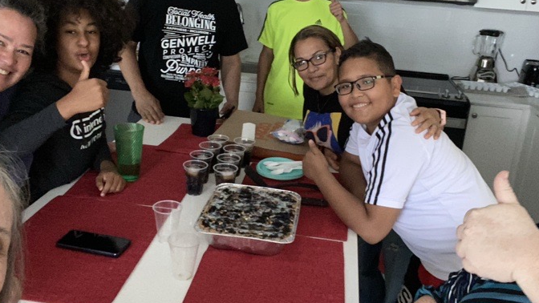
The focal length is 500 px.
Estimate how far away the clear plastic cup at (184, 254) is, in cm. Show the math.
Edge pixels: (184, 228), (184, 280)
Physical span ≈ 13.0 cm
Apparent span = 280 - 228 = 52 px
Depth = focal length * physical span / apparent span = 500 * 13.0 / 52 = 125.0 cm
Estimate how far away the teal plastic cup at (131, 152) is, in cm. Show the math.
Edge pixels: (129, 122), (129, 182)
Physical span ≈ 21.8 cm
Apparent span = 182 - 122 = 60 px
Depth = focal length * physical span / apparent span = 500 * 21.8 / 60 = 181.7 cm
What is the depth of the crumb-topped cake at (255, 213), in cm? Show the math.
Edge pixels: (200, 211), (298, 223)
Physical span ≈ 29.2 cm
Apparent span = sqrt((298 - 200)^2 + (223 - 211)^2) = 99 px
Depth = focal length * physical span / apparent span = 500 * 29.2 / 99 = 147.5 cm
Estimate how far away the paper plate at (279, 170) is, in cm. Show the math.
Edge pixels: (256, 168), (302, 168)
Physical span ≈ 17.7 cm
Apparent span = 302 - 256 = 46 px
Depth = focal length * physical span / apparent span = 500 * 17.7 / 46 = 192.4 cm
